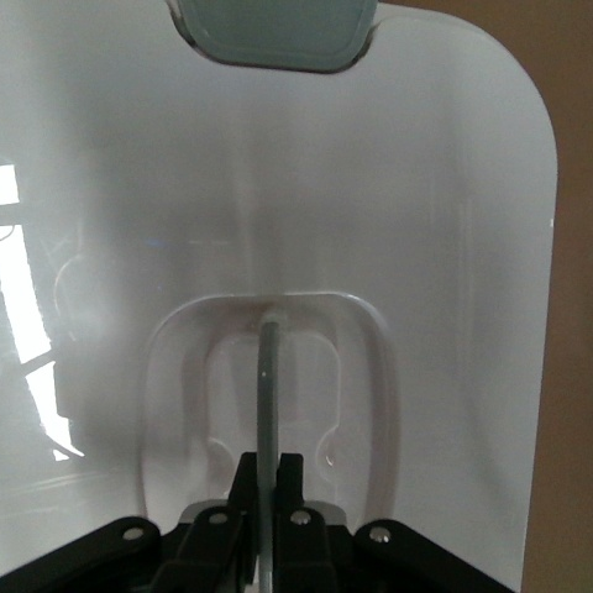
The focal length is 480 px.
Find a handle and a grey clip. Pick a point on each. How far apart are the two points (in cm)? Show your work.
Handle: at (268, 383), depth ≈ 15.5 cm
Grey clip: at (271, 30), depth ≈ 16.8 cm
Gap across the image ≈ 12.2 cm
Depth gap = 16.8 - 15.5 = 1.3 cm
Distance = √(gap across the image² + depth gap²) = √(12.2² + 1.3²) = 12.3 cm
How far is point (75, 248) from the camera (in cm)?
16.5
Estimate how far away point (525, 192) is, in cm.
21.2
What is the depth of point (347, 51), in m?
0.174
